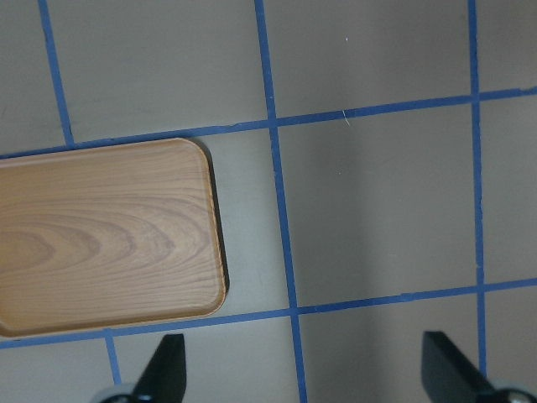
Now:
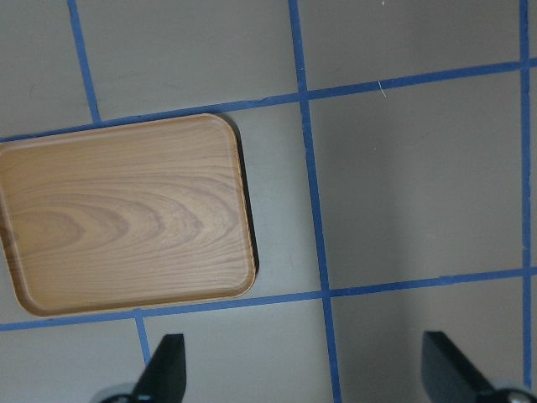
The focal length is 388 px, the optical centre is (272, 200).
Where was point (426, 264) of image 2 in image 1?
[388, 282]
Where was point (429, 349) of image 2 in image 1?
on the gripper
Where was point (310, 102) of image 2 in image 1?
[278, 128]
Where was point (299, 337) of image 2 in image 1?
[268, 354]
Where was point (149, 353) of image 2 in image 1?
[119, 372]
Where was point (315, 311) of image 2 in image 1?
[284, 328]
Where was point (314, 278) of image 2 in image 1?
[282, 296]
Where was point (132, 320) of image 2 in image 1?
[102, 339]
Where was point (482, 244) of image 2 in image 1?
[439, 263]
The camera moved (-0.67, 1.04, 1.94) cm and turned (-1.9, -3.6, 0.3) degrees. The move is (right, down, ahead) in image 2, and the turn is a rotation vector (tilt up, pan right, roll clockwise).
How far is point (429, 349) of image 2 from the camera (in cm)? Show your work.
In image 1: it moves with the camera, so can't triangulate
Depth ≈ 14.0 cm
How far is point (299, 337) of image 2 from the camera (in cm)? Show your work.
In image 1: (268, 354)
Lens distortion: small
Corrected for the turn = (268, 354) rotated by (1.9, 3.6, -0.3) degrees = (293, 339)
Disparity in x = 293 - 299 = -6 px, too small to triangulate
Depth ≈ 49.7 cm
